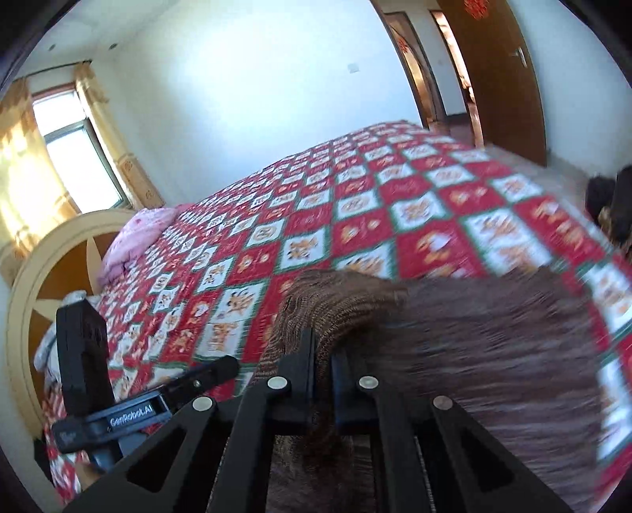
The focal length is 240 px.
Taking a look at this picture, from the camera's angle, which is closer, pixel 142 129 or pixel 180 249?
pixel 180 249

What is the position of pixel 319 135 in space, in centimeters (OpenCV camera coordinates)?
(0.7, -117.9, 187.6)

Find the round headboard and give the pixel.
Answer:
[36,268]

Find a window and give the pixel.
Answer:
(75, 158)

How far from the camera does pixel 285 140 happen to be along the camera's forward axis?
189.8 centimetres

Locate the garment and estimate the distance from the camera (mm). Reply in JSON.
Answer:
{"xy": [474, 355], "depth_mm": 145}

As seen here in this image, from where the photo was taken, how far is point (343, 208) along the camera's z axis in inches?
17.20

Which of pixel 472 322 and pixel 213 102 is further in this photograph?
pixel 213 102

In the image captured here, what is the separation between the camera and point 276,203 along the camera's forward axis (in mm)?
626

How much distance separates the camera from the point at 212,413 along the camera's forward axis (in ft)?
0.20

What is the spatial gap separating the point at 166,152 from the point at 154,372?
2.40m

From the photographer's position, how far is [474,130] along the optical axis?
2348 mm

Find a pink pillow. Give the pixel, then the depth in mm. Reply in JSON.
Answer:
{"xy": [134, 233], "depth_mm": 1133}

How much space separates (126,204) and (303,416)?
220.6 cm

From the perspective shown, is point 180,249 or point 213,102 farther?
point 213,102

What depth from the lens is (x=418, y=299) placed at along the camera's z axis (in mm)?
205

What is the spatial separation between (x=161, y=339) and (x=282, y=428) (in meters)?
0.41

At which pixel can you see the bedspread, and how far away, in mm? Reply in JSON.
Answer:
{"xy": [356, 221], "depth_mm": 385}

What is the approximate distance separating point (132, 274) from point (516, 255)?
1256 millimetres

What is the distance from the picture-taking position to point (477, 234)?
24.8 cm

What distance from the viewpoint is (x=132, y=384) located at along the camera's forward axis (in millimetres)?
297

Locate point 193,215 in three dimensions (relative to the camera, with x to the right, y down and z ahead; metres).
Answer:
(-0.663, -0.297, 1.143)
